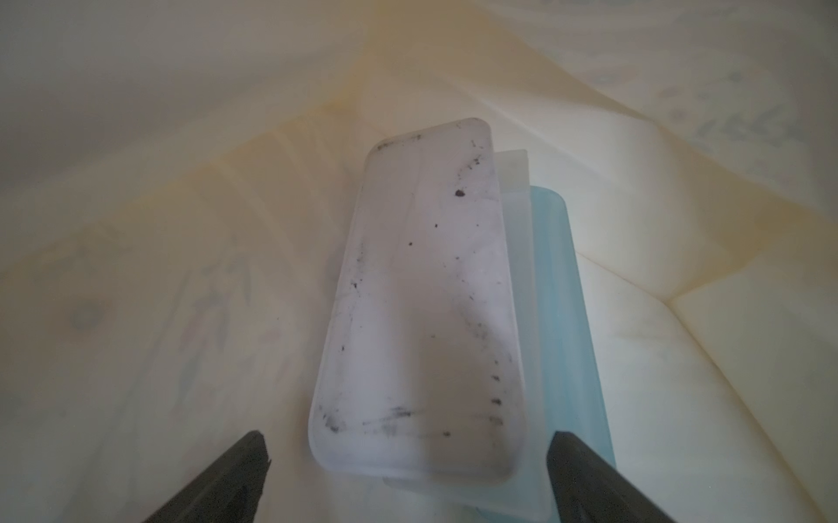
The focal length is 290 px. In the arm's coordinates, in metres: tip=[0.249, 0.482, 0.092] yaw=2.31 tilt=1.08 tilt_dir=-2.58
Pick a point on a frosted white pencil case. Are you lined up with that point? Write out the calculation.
Frosted white pencil case: pixel (422, 293)
Spot straight below the gripper: (405, 443)
Gap right in the picture ≈ 0.005 m
Gap up in the picture ≈ 0.052 m
Picture right, in the arm's axes = (cos(yaw), sin(yaw)) = (cos(2.31), sin(2.31)) = (-0.674, 0.739)
Picture up, in the arm's axes = (-sin(yaw), cos(yaw)) = (-0.739, -0.674)
Move = gap right × picture right + gap up × picture up = 0.005 × (-0.674, 0.739) + 0.052 × (-0.739, -0.674) = (-0.042, -0.031) m
Target = tip + move = (0.249, 0.482) + (-0.042, -0.031) = (0.207, 0.451) m
Length of the move = √((-0.042)² + (-0.031)²) = 0.052 m
Lined up (within 0.02 m)? 0.052 ≥ 0.02, so no
